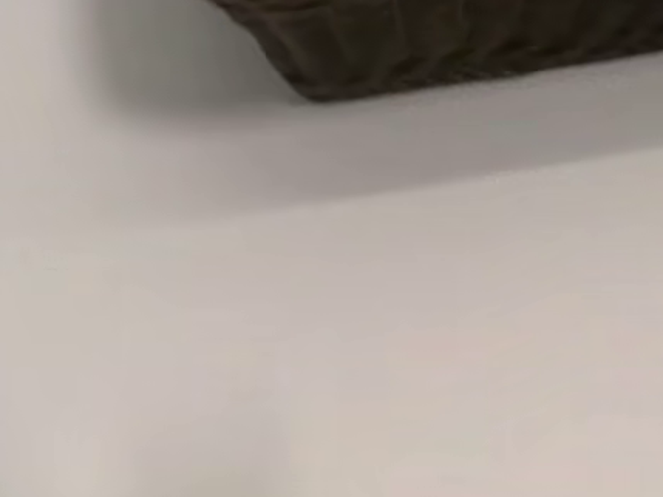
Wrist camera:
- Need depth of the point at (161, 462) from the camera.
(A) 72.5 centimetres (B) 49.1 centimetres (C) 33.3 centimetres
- (C) 33.3 centimetres
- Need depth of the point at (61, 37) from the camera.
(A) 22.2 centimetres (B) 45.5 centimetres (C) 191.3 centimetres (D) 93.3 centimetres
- (B) 45.5 centimetres
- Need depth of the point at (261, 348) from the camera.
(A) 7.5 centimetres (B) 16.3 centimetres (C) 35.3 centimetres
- (C) 35.3 centimetres
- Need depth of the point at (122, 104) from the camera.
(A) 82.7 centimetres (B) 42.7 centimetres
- (B) 42.7 centimetres
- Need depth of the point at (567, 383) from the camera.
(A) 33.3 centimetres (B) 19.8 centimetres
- (A) 33.3 centimetres
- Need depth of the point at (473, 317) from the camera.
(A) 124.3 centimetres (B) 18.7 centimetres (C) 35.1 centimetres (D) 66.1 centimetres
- (C) 35.1 centimetres
